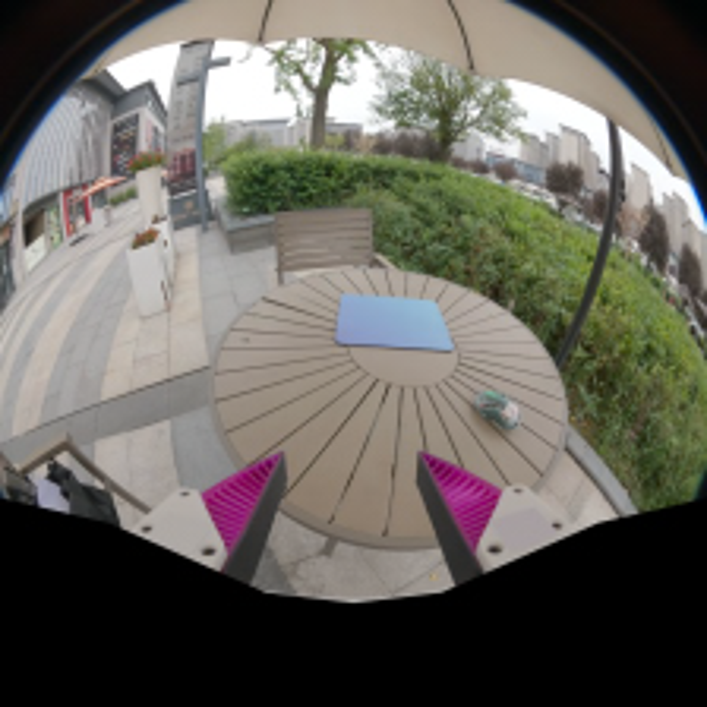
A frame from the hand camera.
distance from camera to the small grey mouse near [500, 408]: 43.0 centimetres
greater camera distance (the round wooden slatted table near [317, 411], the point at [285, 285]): the point at [285, 285]
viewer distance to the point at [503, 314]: 73.5 centimetres
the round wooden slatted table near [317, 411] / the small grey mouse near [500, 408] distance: 31.7 centimetres
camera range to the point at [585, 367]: 123.3 centimetres
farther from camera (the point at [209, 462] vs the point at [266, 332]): the point at [209, 462]
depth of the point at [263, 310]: 66.0 centimetres
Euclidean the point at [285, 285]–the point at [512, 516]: 78.2 centimetres
